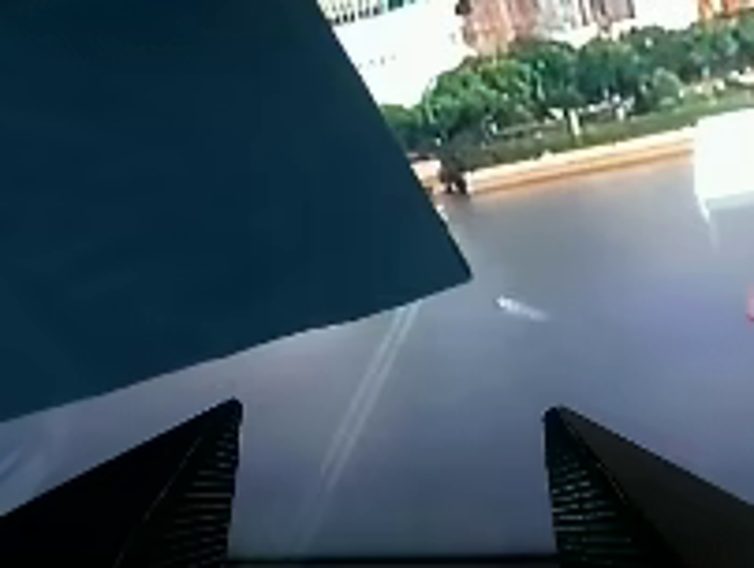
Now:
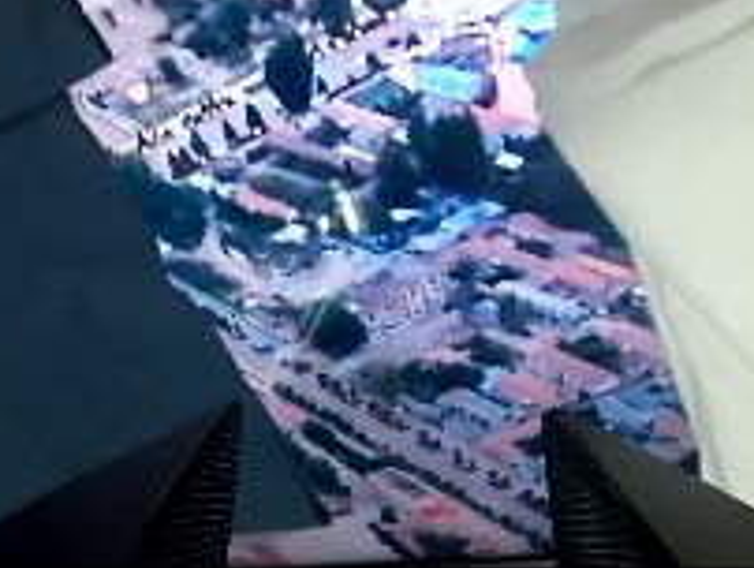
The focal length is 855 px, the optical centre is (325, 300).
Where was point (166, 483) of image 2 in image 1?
on the gripper
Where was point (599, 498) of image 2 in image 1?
on the gripper
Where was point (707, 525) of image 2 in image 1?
on the gripper
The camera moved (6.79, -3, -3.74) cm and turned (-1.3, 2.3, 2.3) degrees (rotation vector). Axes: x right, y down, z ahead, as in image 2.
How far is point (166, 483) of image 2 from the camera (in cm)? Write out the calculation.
Same point in image 1: it moves with the camera, so can't triangulate
Depth by eye ≈ 12.4 cm
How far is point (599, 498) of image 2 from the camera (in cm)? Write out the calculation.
Same point in image 1: it moves with the camera, so can't triangulate
Depth by eye ≈ 13.7 cm
